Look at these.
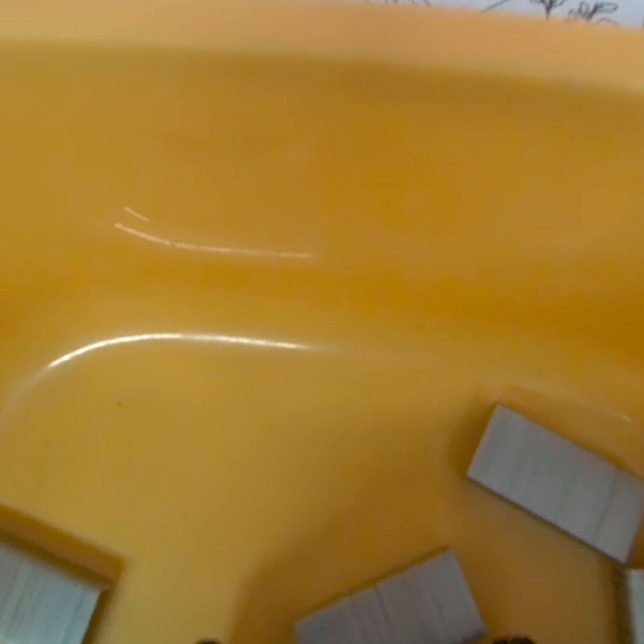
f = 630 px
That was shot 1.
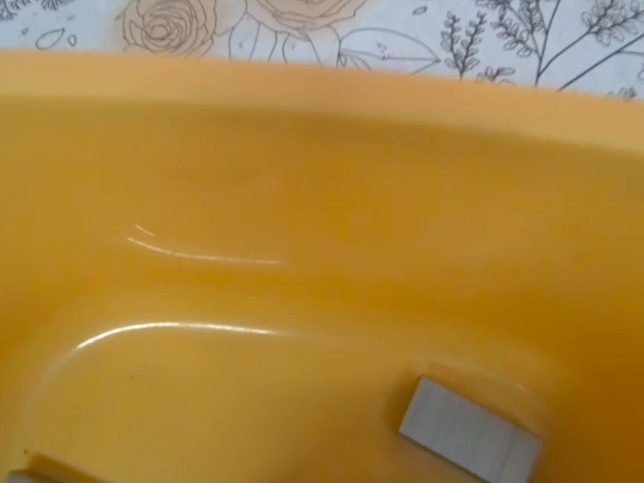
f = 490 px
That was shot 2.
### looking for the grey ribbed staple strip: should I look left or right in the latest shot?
right

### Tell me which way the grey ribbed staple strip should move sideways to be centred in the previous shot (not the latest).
left

